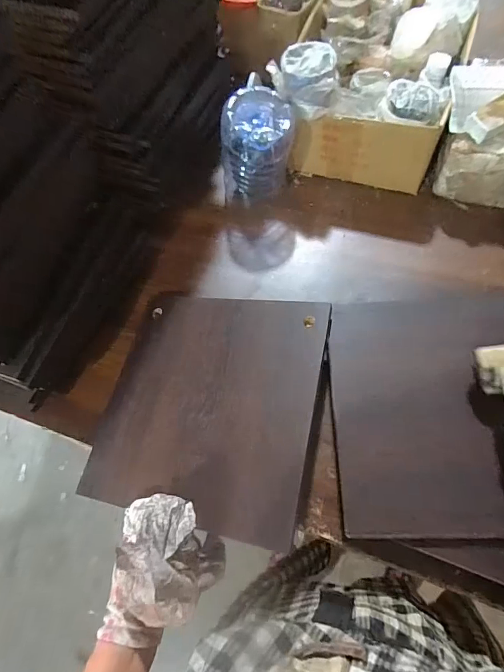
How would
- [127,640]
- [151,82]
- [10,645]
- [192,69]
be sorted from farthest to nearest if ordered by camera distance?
[10,645]
[192,69]
[151,82]
[127,640]

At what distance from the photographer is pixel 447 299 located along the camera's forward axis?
516 mm

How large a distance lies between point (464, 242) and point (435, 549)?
1.377 ft

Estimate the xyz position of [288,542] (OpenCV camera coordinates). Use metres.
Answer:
(0.037, 0.204, 0.390)

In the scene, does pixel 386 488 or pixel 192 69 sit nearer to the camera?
pixel 386 488

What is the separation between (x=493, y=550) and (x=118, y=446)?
42.0 cm

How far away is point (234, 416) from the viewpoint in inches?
17.91

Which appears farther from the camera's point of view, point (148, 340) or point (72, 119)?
point (148, 340)

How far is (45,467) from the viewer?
4.399 feet

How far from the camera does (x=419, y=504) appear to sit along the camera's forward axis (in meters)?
0.429

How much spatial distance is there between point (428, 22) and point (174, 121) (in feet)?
1.297

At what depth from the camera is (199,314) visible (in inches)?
21.68

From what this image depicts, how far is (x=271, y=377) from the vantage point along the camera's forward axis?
46.2cm

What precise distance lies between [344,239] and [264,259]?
12.9 centimetres

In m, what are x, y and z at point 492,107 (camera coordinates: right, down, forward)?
(0.314, -0.299, 0.514)

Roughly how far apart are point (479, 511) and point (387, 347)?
7.77 inches

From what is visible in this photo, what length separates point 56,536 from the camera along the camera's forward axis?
4.242ft

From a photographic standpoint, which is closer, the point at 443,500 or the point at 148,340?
the point at 443,500

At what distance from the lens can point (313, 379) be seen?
450mm

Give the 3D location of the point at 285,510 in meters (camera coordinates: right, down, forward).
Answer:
(0.034, 0.177, 0.398)

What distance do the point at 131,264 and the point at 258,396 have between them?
0.291m

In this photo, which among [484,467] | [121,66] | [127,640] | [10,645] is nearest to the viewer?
[127,640]

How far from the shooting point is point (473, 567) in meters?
0.390
